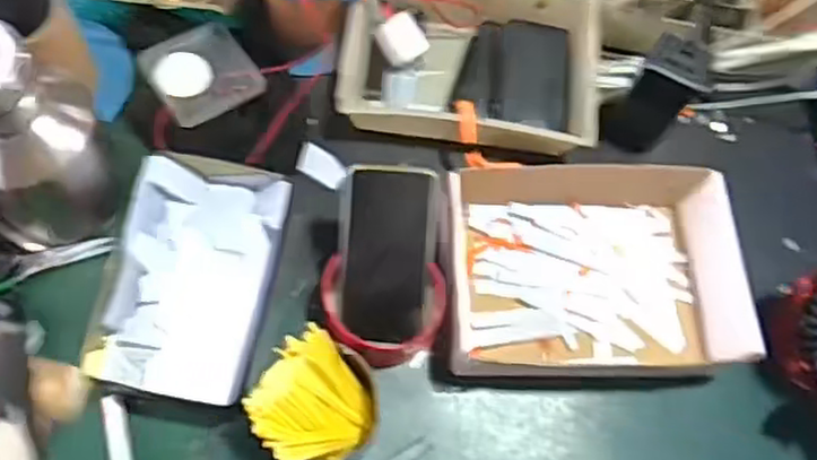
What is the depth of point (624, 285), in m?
0.67
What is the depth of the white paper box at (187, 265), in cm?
71.5
